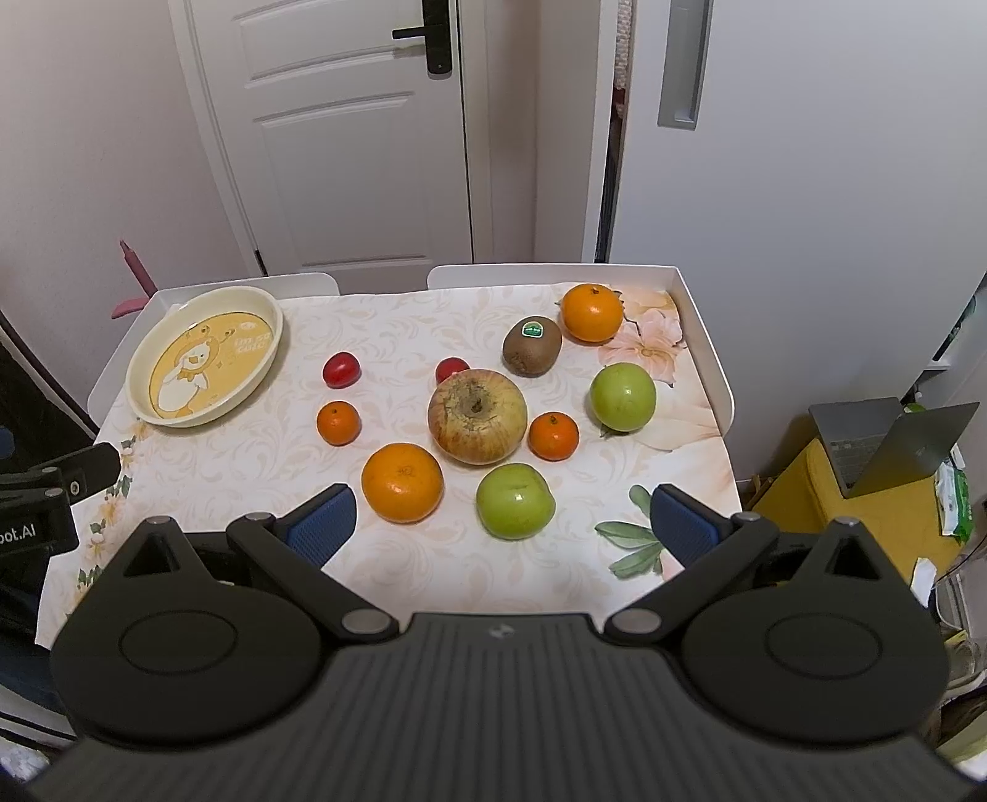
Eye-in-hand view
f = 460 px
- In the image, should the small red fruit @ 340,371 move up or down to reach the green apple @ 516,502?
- down
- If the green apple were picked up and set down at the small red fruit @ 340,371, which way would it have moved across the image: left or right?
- left
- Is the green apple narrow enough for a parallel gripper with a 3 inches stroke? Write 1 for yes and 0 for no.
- 1
